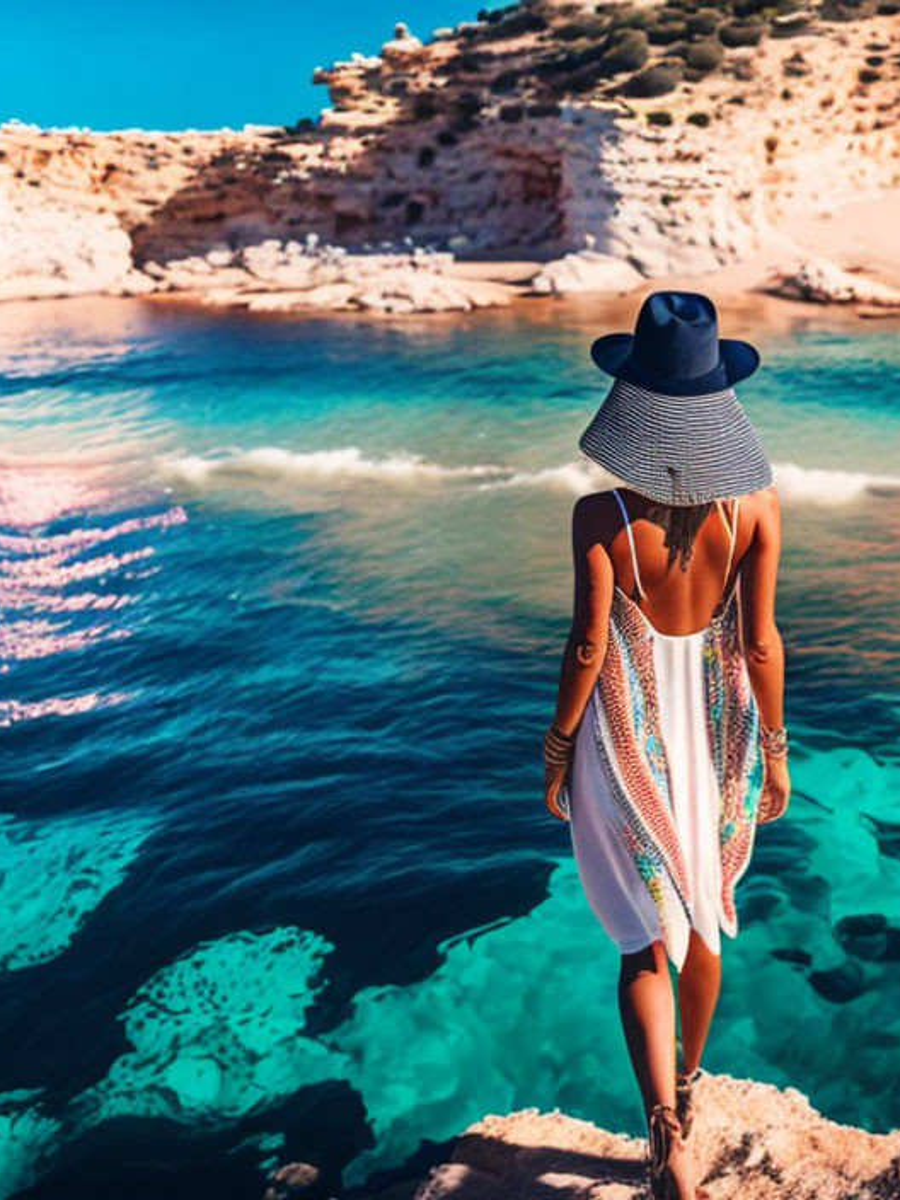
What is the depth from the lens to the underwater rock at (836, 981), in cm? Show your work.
Opposite edges: (808, 983), (866, 983)
Actual span across the line of sight ≈ 22.1 cm
Span in pixels = 866 − 808 = 58 px
Focal length ≈ 1000 px
Distance = focal length × actual span ÷ span in pixels = 1000 × 22.1 ÷ 58 = 381.0 cm
